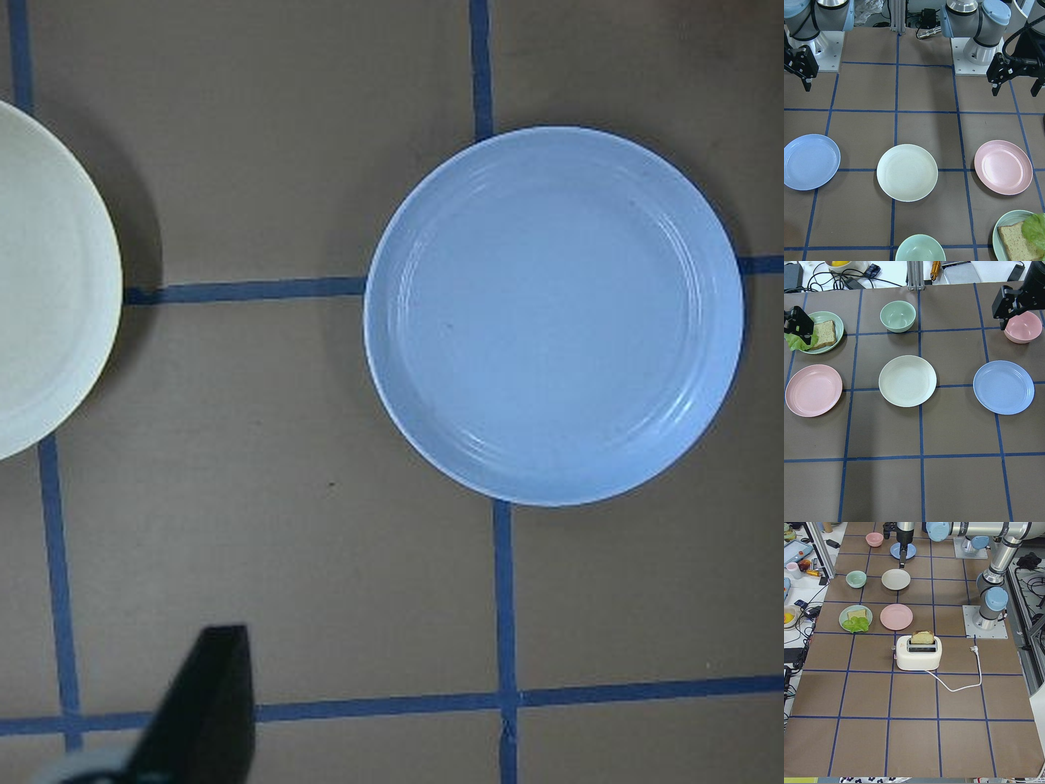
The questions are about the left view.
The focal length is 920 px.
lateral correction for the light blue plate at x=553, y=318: right
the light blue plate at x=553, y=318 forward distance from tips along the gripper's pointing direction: 13.6 inches
